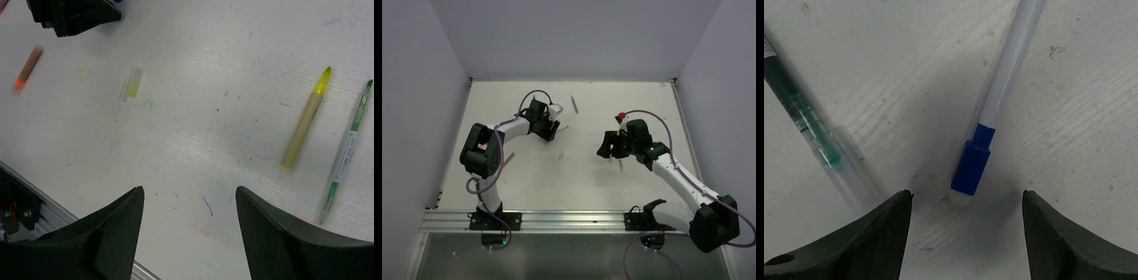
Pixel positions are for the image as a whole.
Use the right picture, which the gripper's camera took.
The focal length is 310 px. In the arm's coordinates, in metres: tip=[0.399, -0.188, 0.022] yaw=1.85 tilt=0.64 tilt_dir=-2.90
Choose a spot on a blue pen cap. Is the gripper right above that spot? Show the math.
Blue pen cap: pixel (971, 167)
Going straight down, the gripper lands at: (968, 194)
Error right in the image ≈ 0.002 m
Error up in the image ≈ 0.014 m
Image right, in the arm's axes = (cos(yaw), sin(yaw)) = (cos(1.85), sin(1.85)) = (-0.276, 0.961)
Image up, in the arm's axes = (-sin(yaw), cos(yaw)) = (-0.961, -0.276)
Move = error right * image right + error up * image up = 0.002 * (-0.276, 0.961) + 0.014 * (-0.961, -0.276) = (-0.014, -0.002) m
New position = tip + move = (0.399, -0.188) + (-0.014, -0.002) = (0.385, -0.190) m
Length of the move = sqrt((-0.014)^2 + (-0.002)^2) = 0.014 m
Lined up (within 0.02 m)? 0.014 < 0.02, so yes
